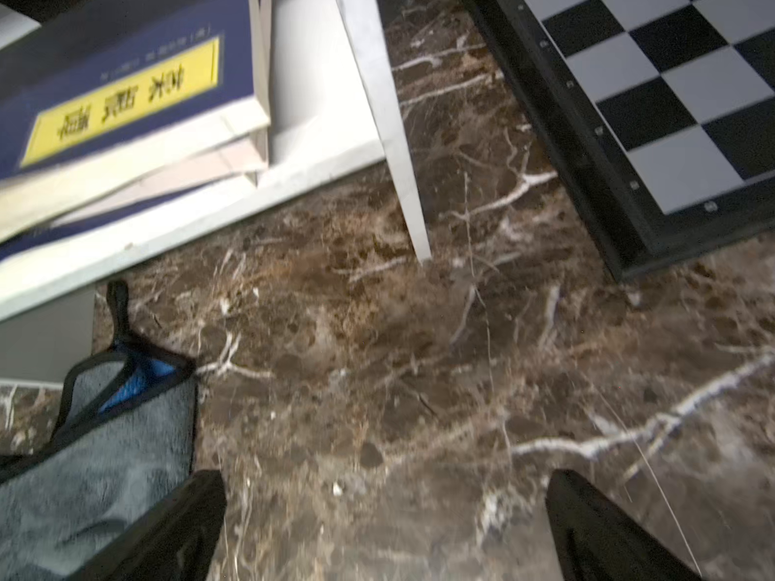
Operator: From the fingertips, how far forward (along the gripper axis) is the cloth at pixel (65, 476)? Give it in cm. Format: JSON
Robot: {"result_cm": 9.7}
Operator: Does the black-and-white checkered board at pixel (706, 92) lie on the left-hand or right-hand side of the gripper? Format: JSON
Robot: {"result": "right"}
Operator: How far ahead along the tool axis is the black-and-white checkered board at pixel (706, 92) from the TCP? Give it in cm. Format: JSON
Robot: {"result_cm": 16.0}
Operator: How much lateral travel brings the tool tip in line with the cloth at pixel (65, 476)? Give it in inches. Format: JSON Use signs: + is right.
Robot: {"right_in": -9.4}
